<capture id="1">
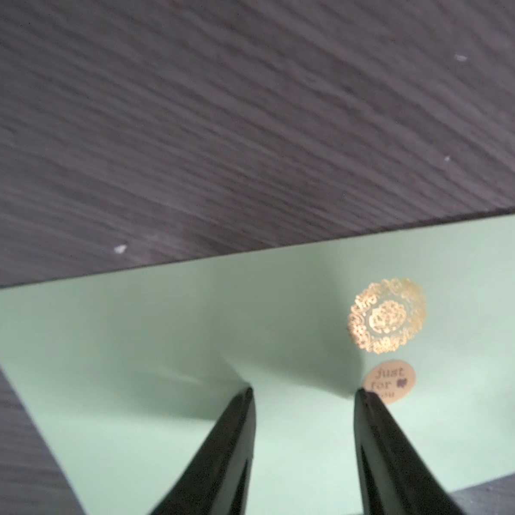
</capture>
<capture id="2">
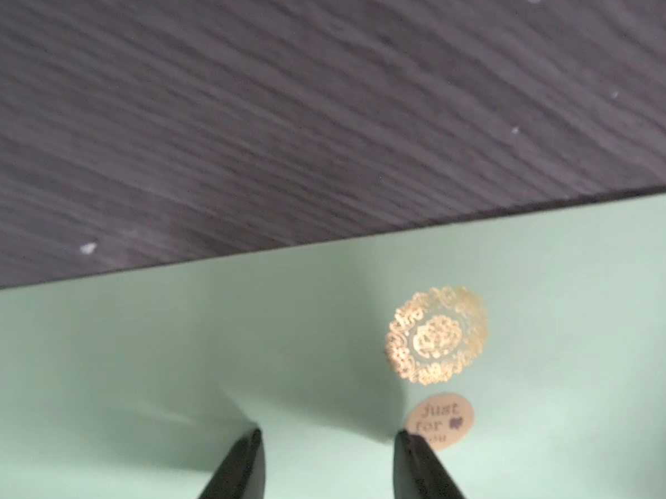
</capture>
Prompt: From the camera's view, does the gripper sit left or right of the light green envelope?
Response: right

